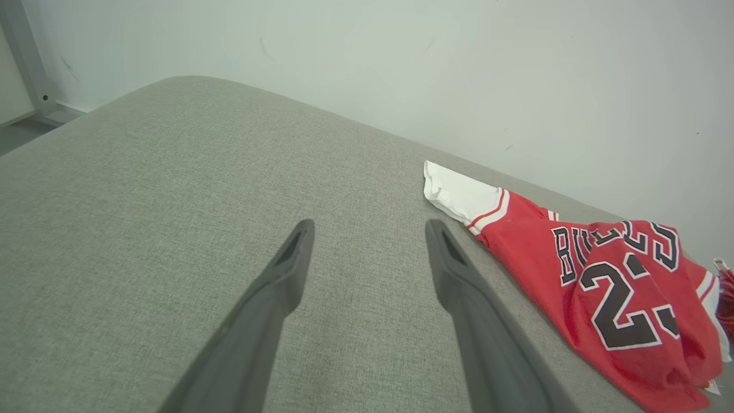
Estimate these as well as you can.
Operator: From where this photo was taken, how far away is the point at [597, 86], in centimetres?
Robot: 52.8 centimetres
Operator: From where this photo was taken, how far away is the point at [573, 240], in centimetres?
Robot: 30.0 centimetres
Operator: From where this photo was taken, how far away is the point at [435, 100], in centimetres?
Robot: 57.1 centimetres
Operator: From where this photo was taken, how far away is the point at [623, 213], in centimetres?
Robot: 70.0 centimetres
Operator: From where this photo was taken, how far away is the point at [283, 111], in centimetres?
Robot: 38.3 centimetres
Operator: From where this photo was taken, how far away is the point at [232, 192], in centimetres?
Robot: 24.1 centimetres
